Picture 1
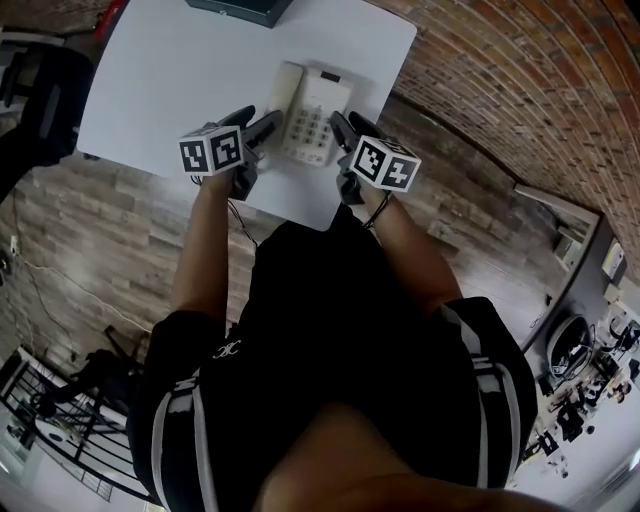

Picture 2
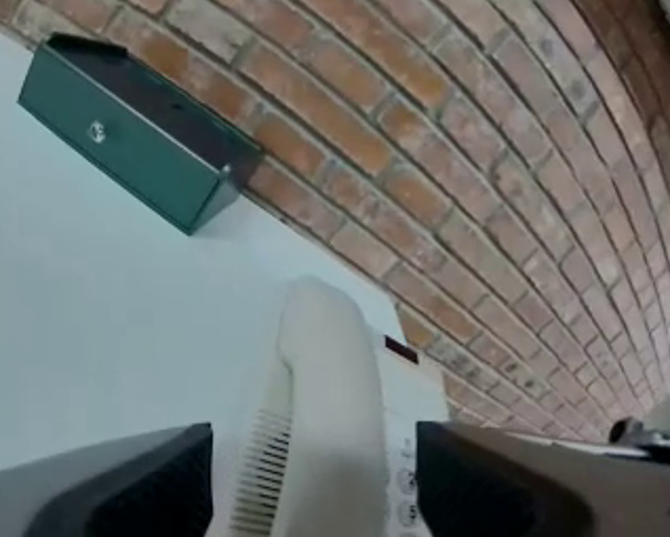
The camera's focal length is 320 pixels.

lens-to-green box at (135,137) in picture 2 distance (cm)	23.7
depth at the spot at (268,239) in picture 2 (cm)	39.2
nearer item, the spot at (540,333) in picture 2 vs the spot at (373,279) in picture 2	spot at (373,279) in picture 2
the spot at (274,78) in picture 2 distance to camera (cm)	36.9
